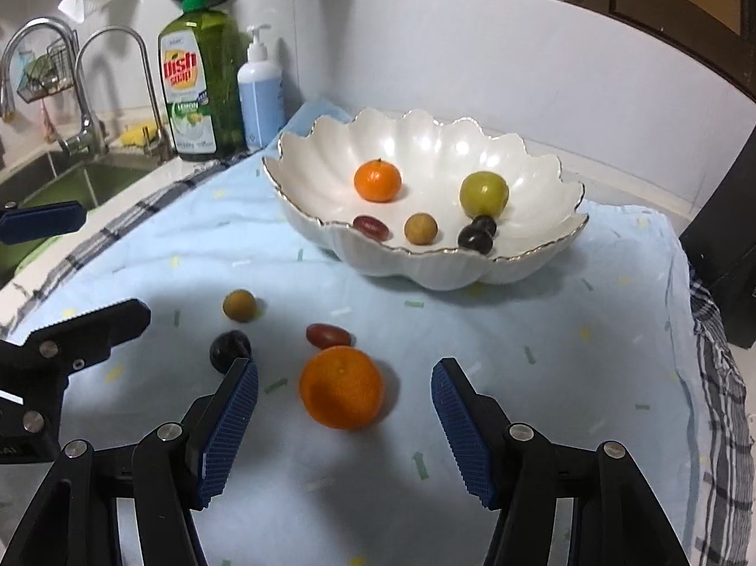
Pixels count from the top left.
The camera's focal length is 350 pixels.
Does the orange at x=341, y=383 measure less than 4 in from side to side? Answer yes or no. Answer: yes
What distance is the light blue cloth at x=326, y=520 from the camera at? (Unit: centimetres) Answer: about 13 cm
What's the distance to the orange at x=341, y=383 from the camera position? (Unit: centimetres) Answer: about 16 cm
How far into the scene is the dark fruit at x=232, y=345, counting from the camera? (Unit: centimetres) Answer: about 19 cm
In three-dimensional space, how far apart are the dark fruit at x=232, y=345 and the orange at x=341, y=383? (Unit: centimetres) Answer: about 7 cm
